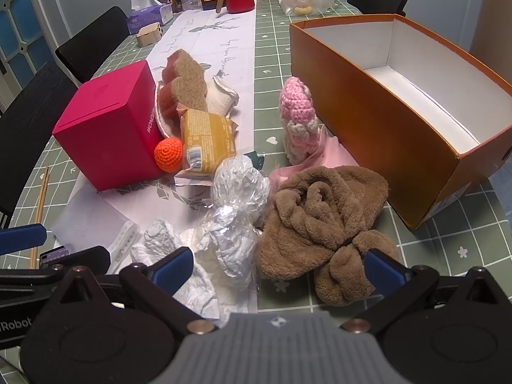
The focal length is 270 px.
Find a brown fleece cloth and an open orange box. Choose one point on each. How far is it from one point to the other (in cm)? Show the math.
Brown fleece cloth: pixel (319, 210), depth ≈ 21.7 cm
Open orange box: pixel (390, 132), depth ≈ 23.4 cm
Difference in the image plane ≈ 10.1 cm
Depth difference = 23.4 - 21.7 = 1.7 cm
Distance = √(difference in the image plane² + depth difference²) = √(10.1² + 1.7²) = 10.2 cm
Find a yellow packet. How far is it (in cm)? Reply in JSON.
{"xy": [208, 137], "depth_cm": 28.4}
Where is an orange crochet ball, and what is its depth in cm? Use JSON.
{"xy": [168, 153], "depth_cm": 29.3}
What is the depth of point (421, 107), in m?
0.378
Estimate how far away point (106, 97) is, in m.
0.252
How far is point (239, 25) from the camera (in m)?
0.645
